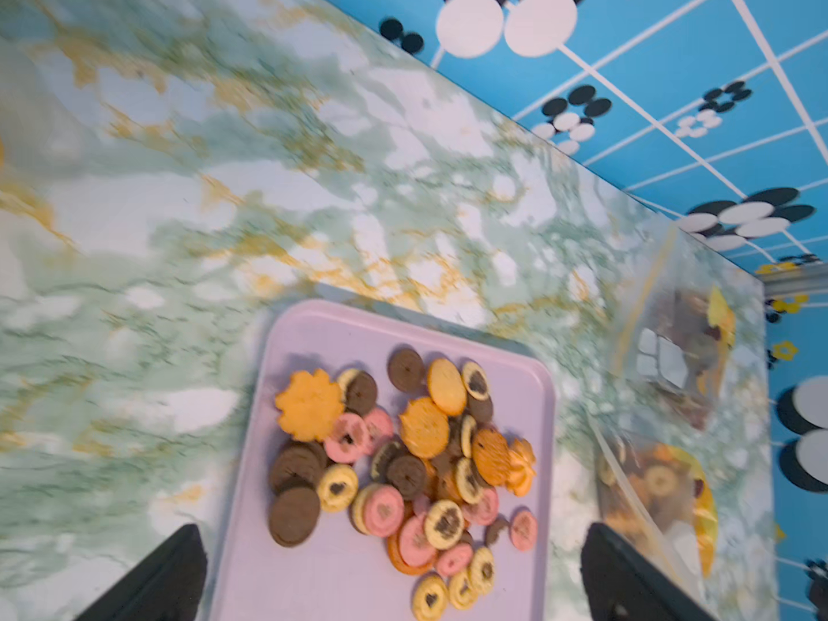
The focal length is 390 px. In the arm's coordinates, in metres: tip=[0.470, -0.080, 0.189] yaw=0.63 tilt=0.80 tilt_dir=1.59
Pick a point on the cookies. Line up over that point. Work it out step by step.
Cookies: pixel (412, 472)
Spot straight below the gripper: (247, 454)
Gap right in the picture ≈ 0.115 m
Gap up in the picture ≈ -0.019 m
Picture right, in the arm's axes = (cos(yaw), sin(yaw)) = (cos(0.63), sin(0.63)) = (0.808, 0.589)
Picture up, in the arm's axes = (-sin(yaw), cos(yaw)) = (-0.589, 0.808)
Move = gap right * picture right + gap up * picture up = 0.115 * (0.808, 0.589) + (-0.019) * (-0.589, 0.808) = (0.104, 0.052) m
Target = tip + move = (0.470, -0.080) + (0.104, 0.052) = (0.574, -0.028) m
Distance to move = sqrt(0.104^2 + 0.052^2) = 0.116 m
Lined up before the move (within 0.02 m)? 0.116 >= 0.02, so no
